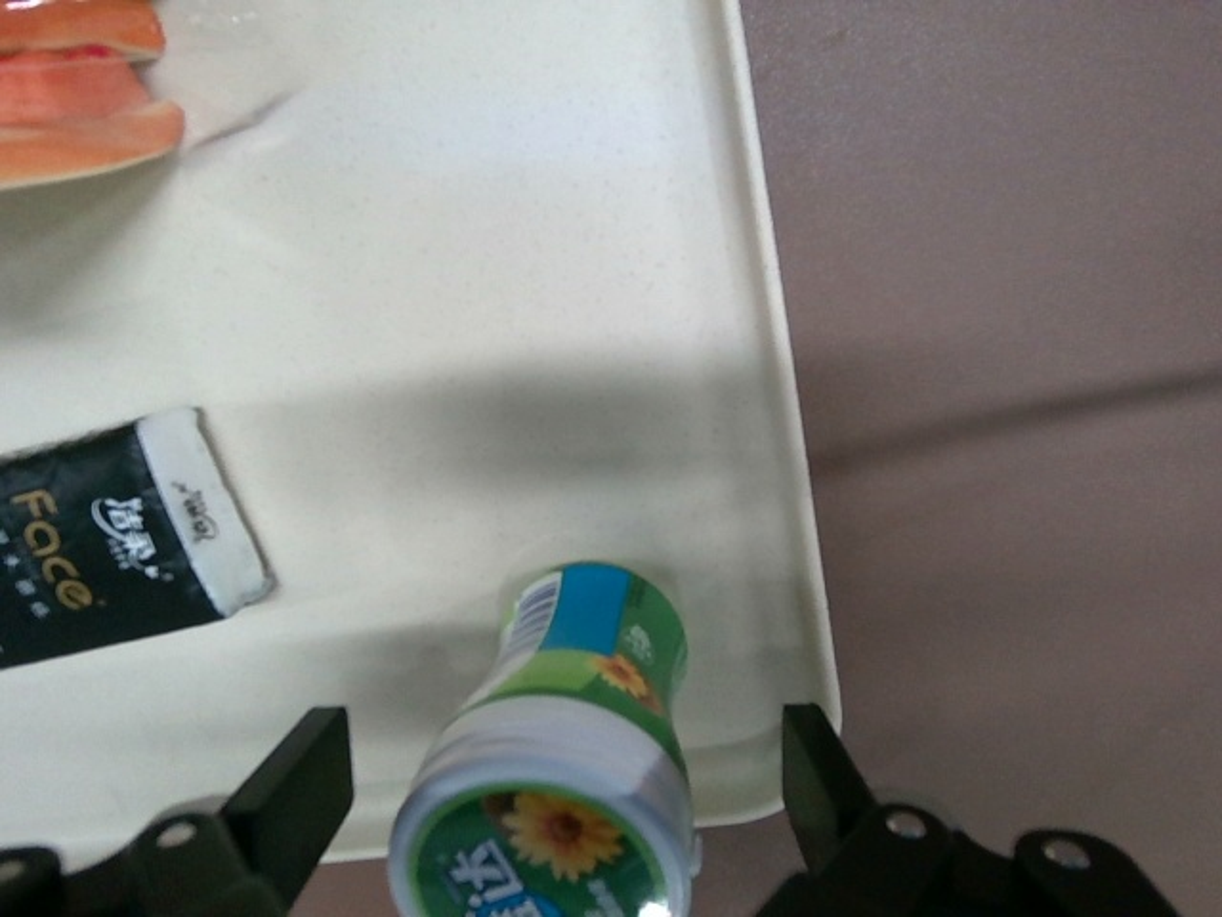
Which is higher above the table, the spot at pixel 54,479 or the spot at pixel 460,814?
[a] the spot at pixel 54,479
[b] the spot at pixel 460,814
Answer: [b]
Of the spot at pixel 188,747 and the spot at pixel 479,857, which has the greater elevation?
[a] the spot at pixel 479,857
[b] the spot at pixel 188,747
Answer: [a]
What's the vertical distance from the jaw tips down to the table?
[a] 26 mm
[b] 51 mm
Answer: [b]
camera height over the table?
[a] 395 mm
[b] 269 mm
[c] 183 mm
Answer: [c]
